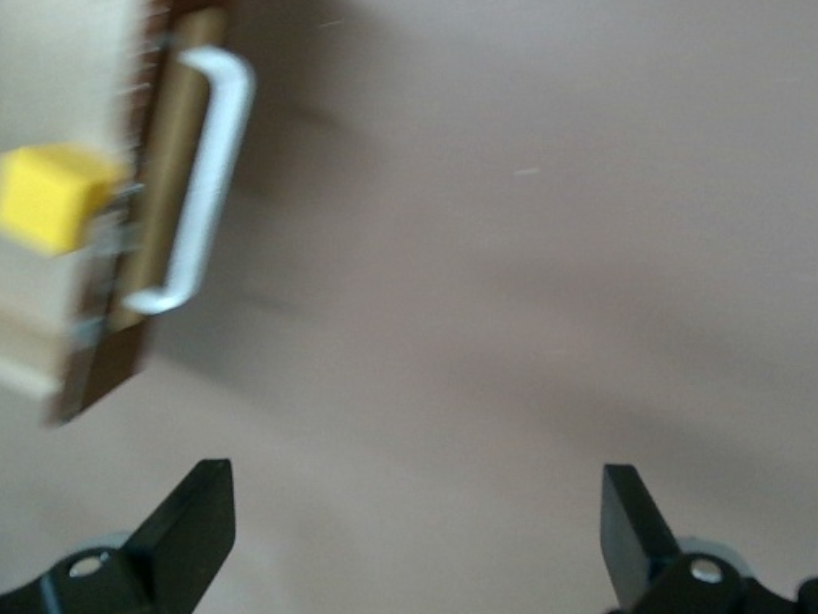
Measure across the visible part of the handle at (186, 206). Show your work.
Real size ~ 17.5 cm
Opposite edges: (161, 313), (224, 50)
Size in the image = sqrt((224 - 161)**2 + (313 - 50)**2) = 270 px
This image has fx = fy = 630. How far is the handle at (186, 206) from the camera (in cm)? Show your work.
Depth = focal length * real size / size in the image = 630 * 17.5 / 270 = 40.8 cm
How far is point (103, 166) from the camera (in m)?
0.408
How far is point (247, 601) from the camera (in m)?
0.626
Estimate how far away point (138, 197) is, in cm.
38.0
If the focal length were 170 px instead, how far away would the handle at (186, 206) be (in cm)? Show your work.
Depth = focal length * real size / size in the image = 170 * 17.5 / 270 = 11.0 cm
